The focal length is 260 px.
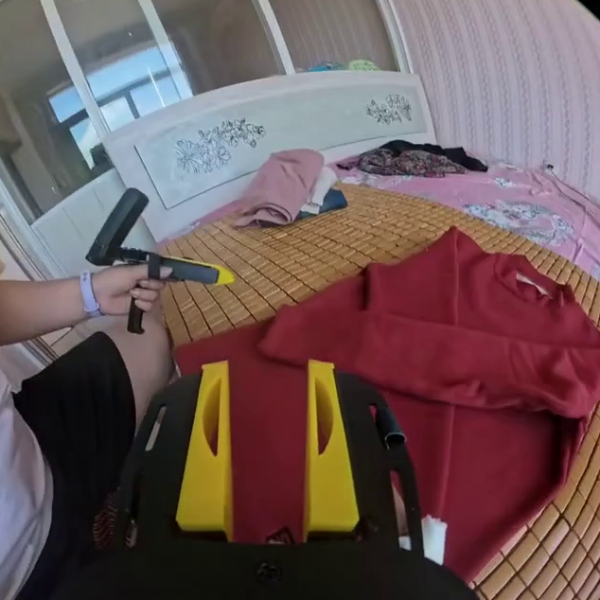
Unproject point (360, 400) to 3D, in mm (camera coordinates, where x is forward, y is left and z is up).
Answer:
(89, -22, -35)

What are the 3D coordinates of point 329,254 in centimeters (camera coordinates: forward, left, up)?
(56.8, -6.3, 9.9)

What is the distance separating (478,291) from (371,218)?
371 mm

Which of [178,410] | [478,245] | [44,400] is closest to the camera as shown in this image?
[178,410]

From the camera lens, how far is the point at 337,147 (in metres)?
1.26

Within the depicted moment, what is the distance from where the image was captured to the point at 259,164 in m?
1.12

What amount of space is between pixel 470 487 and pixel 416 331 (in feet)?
0.67

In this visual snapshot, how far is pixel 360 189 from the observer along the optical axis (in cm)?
92.3

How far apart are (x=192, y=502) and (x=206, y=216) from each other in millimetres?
1172

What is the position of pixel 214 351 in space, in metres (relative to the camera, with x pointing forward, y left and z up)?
(0.377, 0.129, -0.074)

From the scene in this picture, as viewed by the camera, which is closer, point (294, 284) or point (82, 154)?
point (294, 284)

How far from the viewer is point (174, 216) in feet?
3.39

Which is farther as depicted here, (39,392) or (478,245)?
(478,245)

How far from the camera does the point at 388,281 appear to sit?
423 mm

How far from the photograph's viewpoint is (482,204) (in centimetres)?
69.3

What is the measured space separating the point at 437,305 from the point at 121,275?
44.9 centimetres

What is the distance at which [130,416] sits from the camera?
326 millimetres

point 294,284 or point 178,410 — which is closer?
point 178,410

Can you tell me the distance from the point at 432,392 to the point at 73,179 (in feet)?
4.98

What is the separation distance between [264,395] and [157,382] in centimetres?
24.0

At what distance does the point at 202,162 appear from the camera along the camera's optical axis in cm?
100.0

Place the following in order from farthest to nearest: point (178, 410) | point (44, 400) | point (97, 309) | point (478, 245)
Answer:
point (478, 245) → point (97, 309) → point (44, 400) → point (178, 410)

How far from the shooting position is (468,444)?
209 mm
